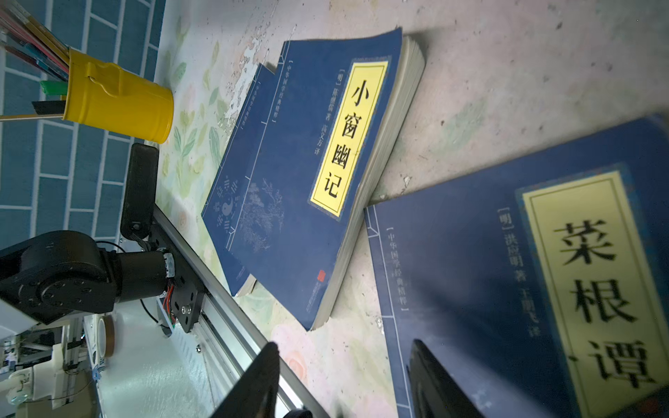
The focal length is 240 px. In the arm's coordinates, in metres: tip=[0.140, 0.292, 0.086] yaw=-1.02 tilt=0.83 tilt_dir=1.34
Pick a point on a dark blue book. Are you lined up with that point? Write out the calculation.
Dark blue book: pixel (521, 256)
Where the gripper would land if it went straight down: (402, 312)
Error right in the picture ≈ 0.060 m
Error up in the picture ≈ 0.035 m
Picture right, in the arm's axes = (cos(yaw), sin(yaw)) = (cos(-1.02), sin(-1.02)) = (0.523, -0.852)
Picture up, in the arm's axes = (-sin(yaw), cos(yaw)) = (0.852, 0.523)
Move = error right × picture right + error up × picture up = 0.060 × (0.523, -0.852) + 0.035 × (0.852, 0.523) = (0.061, -0.033) m
Goal = tip + move = (0.140, 0.292) + (0.061, -0.033) = (0.201, 0.259) m
Distance to move = √(0.061² + (-0.033)²) = 0.069 m
Lined up (within 0.02 m)? 0.069 ≥ 0.02, so no
